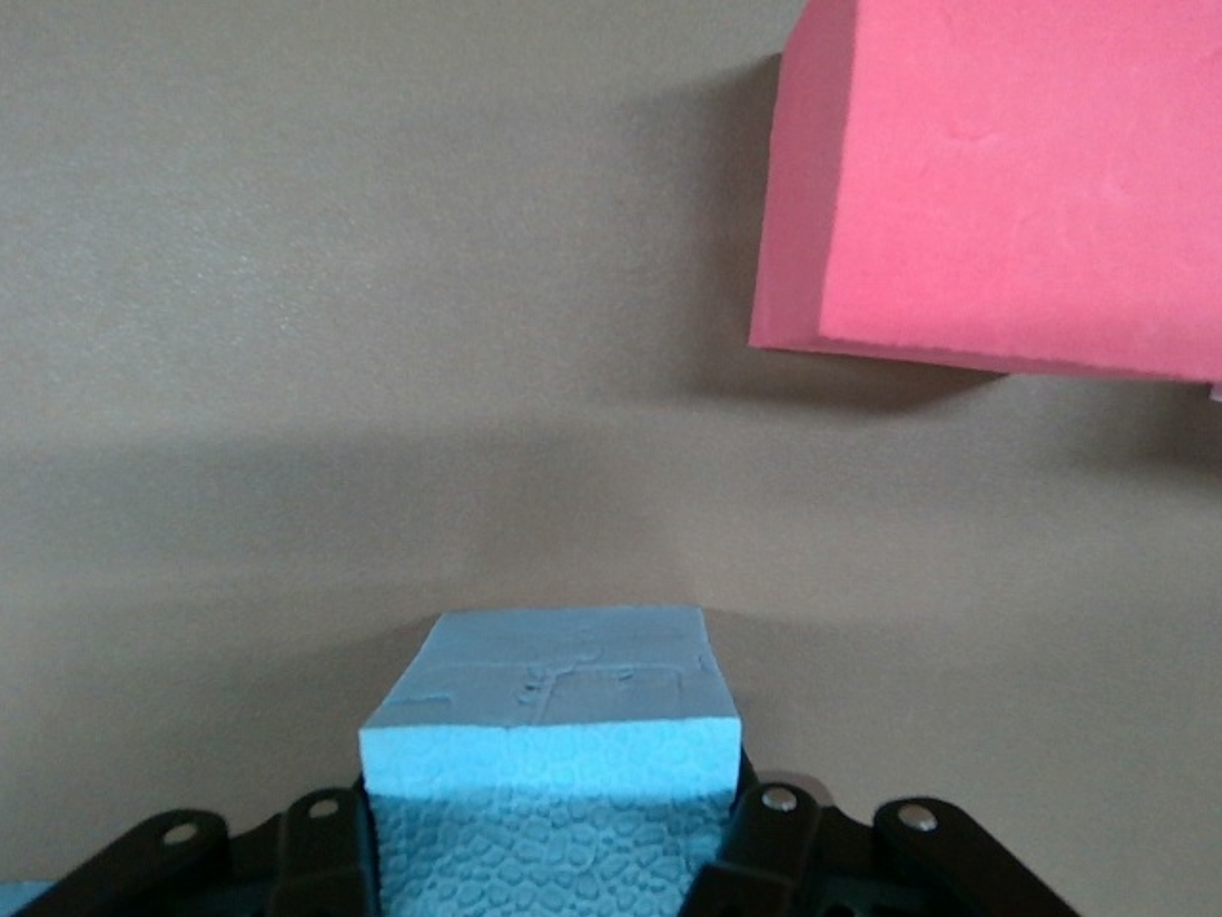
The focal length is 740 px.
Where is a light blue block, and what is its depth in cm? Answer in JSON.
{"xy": [548, 755], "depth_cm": 10.8}
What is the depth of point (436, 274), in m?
0.16
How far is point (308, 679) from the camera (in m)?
0.17
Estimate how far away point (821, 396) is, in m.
0.16
